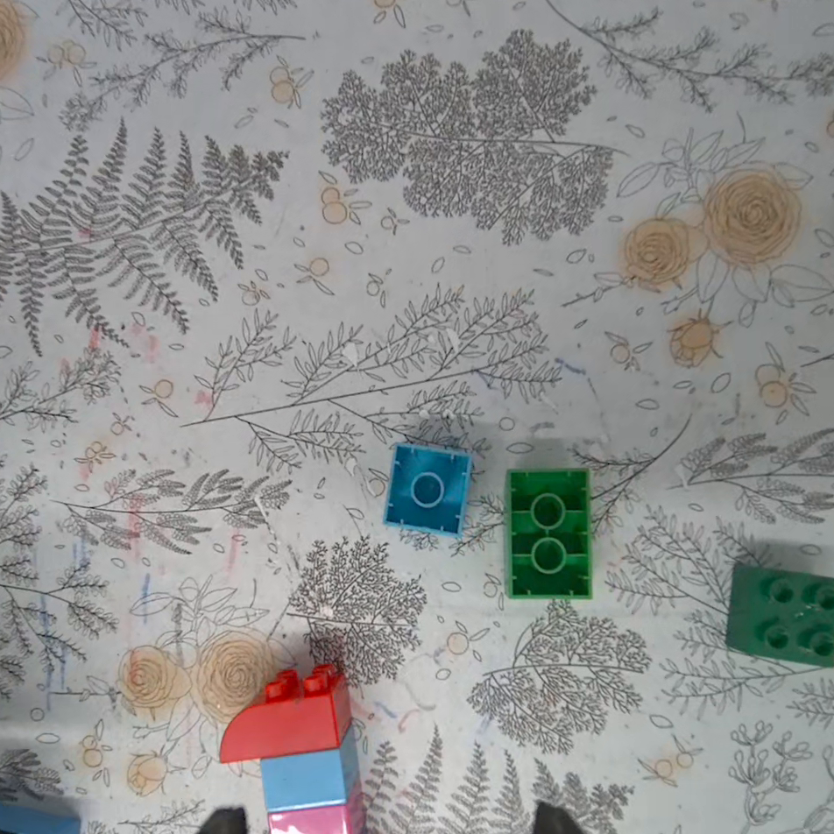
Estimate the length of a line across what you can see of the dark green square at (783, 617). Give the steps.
Real size ≈ 3.1 cm
Endpoints: (778, 659), (790, 571)
Size in pixels = √((790 − 778)² + (659 − 571)²) = 89 px
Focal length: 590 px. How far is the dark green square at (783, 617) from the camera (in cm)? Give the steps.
Depth = focal length × real size / size in pixels = 590 × 3.1 / 89 = 20.6 cm
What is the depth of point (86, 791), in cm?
26.7
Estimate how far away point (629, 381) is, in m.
0.252
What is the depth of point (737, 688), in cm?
24.2
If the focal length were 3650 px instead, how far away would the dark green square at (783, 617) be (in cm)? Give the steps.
Depth = focal length × real size / size in pixels = 3650 × 3.1 / 89 = 127.1 cm
